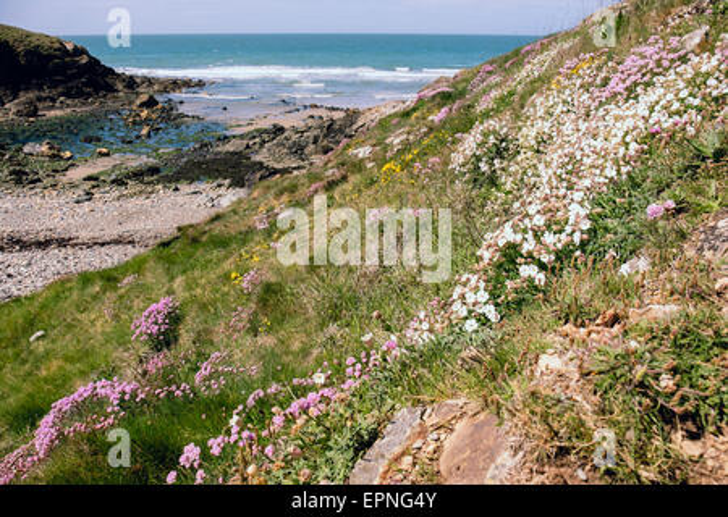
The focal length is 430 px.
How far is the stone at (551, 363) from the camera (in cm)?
272.5
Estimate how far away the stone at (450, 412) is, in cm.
287.9
